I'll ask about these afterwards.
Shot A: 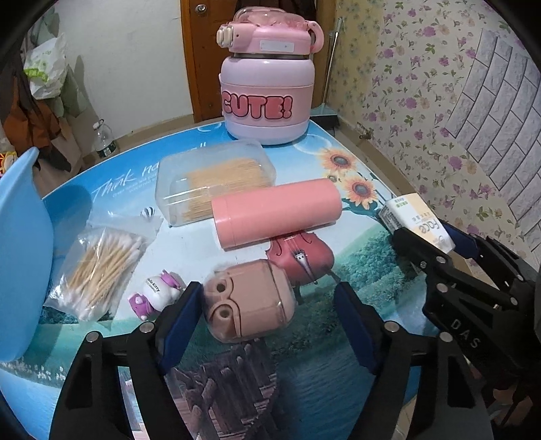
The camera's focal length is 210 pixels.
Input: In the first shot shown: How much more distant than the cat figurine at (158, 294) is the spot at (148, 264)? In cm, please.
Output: 3.0cm.
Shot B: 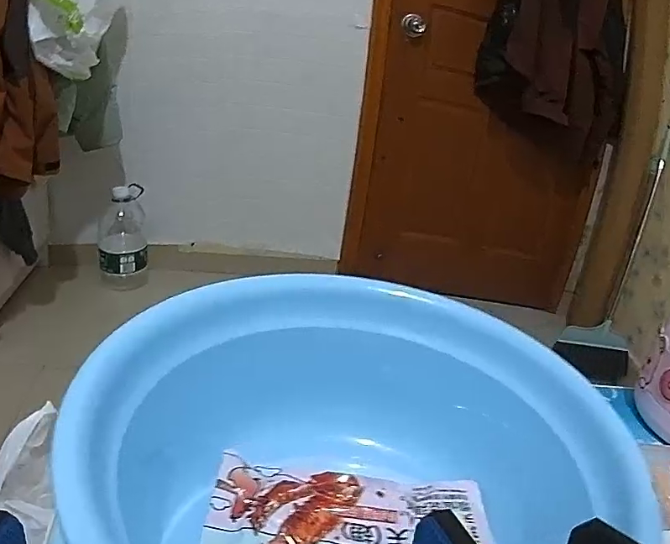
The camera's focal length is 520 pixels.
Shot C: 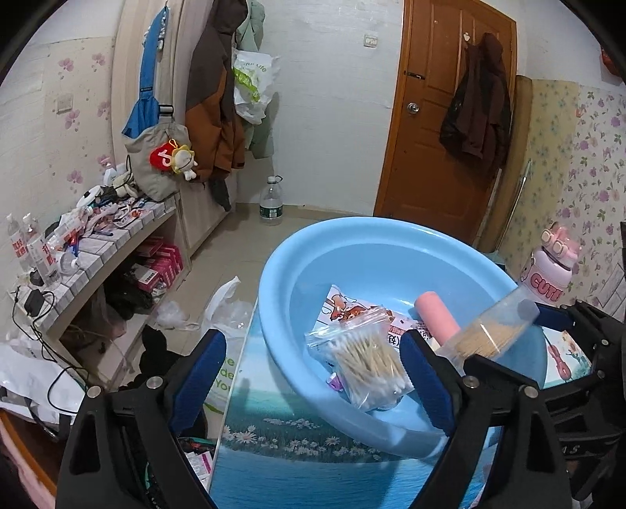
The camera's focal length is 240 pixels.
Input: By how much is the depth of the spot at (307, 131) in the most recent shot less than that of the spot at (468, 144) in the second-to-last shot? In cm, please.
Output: 27.1cm.
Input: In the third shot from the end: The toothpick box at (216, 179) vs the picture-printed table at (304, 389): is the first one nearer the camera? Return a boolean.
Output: False
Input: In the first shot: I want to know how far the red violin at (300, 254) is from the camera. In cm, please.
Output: 14.2cm.
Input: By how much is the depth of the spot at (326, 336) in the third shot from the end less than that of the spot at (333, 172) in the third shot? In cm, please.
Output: 142.1cm.
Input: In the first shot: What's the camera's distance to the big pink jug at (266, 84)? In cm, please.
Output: 15.9cm.
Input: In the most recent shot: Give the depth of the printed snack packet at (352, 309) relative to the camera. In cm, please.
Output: 24.8cm.
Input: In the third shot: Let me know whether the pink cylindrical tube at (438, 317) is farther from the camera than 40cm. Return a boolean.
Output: False
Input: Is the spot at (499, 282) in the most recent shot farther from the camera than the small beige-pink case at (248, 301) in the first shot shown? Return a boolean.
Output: True
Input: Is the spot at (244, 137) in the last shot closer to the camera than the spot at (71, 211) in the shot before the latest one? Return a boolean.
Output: True
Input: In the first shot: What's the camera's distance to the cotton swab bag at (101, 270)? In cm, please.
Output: 11.2cm.
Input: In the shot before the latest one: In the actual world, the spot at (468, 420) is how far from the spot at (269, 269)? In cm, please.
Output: 148.9cm.
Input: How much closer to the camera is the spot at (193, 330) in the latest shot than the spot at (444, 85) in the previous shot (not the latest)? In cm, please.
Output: 69.2cm.
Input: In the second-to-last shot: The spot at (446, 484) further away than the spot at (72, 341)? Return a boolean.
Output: False
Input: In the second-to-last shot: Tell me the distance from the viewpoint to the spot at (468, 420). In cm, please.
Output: 28.9cm.
